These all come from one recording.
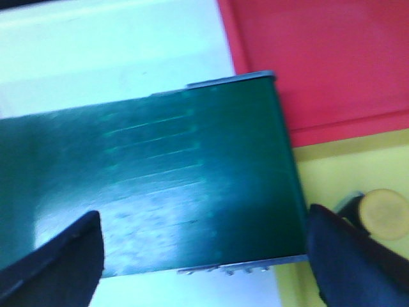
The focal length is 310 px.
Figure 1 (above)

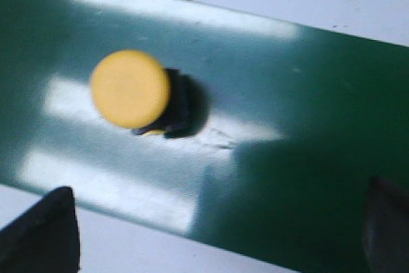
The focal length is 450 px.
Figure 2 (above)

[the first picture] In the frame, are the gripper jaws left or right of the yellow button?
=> left
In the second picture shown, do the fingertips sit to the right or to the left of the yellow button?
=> right
